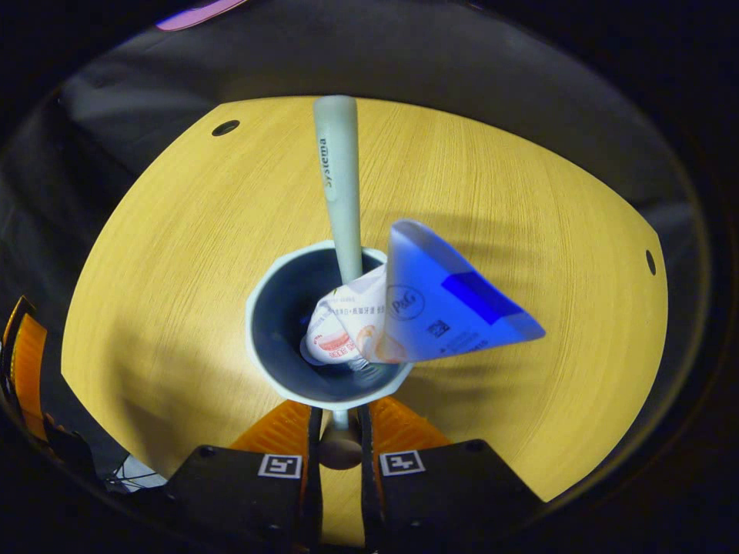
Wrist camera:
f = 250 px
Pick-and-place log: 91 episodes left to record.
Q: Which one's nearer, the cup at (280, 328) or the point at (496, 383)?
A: cup at (280, 328)
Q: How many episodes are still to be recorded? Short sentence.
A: There are 91 episodes left to record.
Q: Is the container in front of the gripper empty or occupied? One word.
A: Occupied
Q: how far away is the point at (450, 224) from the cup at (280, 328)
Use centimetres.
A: 20.7
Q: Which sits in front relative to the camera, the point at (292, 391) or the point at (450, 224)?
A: point at (292, 391)
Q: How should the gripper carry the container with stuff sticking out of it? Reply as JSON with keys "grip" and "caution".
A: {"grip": "hold firmly by the handle", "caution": "keep it level so the items inside don't tip out"}
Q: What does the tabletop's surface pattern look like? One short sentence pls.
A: It has a yellowish wood-grain pattern with fine streaks.
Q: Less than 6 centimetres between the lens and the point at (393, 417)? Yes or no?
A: no
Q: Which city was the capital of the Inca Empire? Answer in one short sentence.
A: The capital of the Inca Empire was Cusco.
